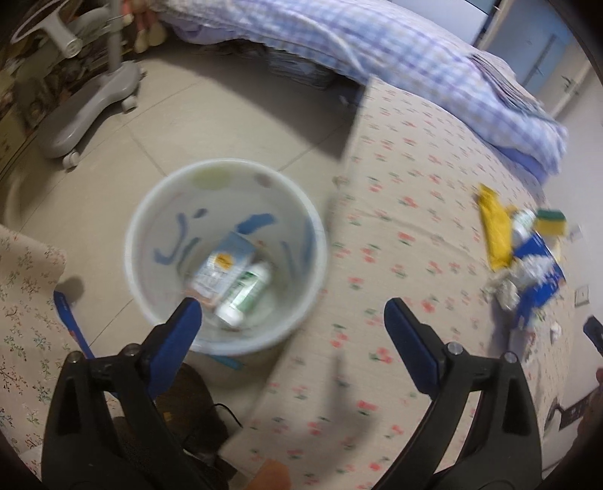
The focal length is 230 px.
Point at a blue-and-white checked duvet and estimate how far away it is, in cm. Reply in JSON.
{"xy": [398, 51], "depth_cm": 34.4}
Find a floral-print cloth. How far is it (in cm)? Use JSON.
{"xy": [340, 407], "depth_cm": 14.1}
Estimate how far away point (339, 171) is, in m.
0.634
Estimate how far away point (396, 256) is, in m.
0.197
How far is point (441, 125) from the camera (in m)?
0.299
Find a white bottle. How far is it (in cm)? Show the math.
Position in the image: (239, 302)
Opposite edges: (234, 284), (256, 300)
Size in pixels = sqrt((256 - 234)^2 + (300 - 284)^2) = 27 px
Actual size ≈ 3.9 cm
Depth = focal length * actual size / size in pixels = 230 * 3.9 / 27 = 33.2 cm
